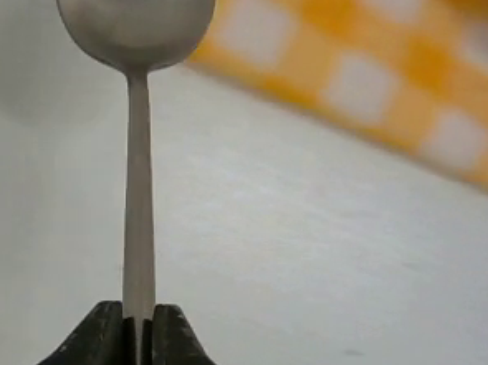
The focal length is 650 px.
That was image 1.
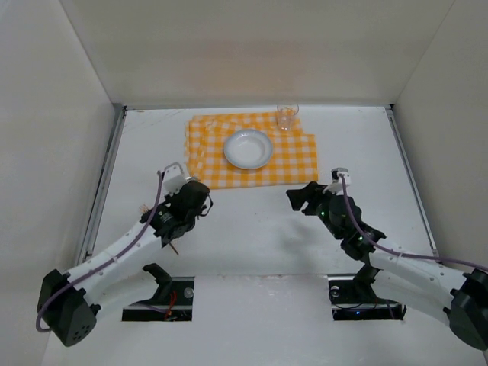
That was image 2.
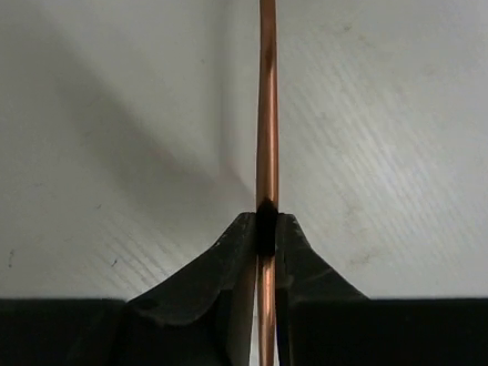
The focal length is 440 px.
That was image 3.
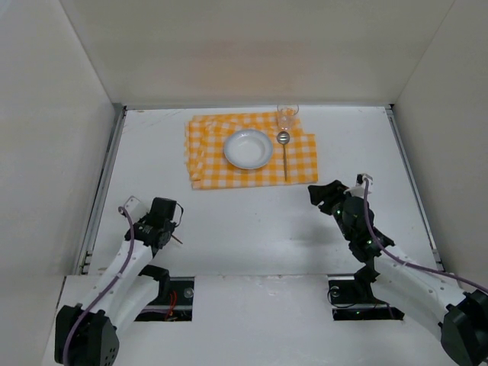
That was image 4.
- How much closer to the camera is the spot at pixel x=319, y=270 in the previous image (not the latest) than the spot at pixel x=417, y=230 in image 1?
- 0.213 meters
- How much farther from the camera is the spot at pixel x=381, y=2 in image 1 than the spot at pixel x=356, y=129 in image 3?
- 0.125 meters
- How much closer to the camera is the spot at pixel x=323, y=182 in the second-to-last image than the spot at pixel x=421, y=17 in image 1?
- 0.129 meters
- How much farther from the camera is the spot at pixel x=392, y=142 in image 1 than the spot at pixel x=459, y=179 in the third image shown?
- 0.113 meters
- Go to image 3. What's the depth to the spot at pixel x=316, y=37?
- 0.157 meters
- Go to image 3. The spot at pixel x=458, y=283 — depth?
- 0.194 meters
